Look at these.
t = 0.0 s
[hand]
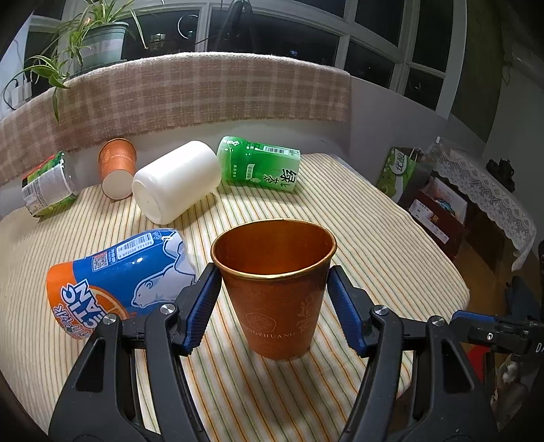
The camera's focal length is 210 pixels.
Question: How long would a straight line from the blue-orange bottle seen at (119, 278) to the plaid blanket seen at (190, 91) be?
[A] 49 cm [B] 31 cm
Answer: B

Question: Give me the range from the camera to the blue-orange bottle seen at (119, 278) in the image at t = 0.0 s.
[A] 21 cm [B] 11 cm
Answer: B

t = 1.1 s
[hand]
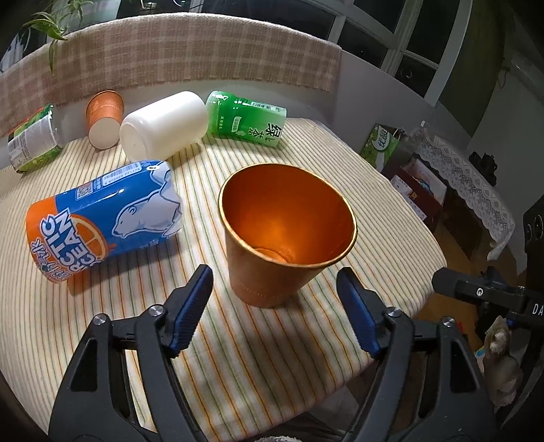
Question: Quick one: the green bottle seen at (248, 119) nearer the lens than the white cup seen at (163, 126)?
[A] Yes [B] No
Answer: B

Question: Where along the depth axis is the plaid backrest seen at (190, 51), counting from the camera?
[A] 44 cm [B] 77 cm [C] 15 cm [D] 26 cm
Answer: D

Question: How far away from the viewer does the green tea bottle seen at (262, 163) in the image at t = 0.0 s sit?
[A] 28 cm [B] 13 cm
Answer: A

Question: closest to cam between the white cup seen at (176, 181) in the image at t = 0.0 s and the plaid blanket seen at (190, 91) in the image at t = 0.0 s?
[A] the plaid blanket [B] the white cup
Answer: B

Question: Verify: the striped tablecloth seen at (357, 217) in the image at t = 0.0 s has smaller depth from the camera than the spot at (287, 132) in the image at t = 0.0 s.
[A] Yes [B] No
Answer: A

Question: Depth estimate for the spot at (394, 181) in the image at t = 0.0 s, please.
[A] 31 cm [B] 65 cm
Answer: B

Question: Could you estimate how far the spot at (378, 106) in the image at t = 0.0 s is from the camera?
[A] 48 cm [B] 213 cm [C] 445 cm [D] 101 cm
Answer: A

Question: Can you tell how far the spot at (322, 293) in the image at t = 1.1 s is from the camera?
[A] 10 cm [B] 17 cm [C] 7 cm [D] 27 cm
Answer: B

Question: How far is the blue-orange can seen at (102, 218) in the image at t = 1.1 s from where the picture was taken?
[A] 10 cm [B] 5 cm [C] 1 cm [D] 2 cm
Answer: A

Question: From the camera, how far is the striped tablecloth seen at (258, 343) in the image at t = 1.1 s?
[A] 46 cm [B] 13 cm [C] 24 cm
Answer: B

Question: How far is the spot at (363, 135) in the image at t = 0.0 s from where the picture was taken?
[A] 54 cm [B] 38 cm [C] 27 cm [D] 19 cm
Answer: A

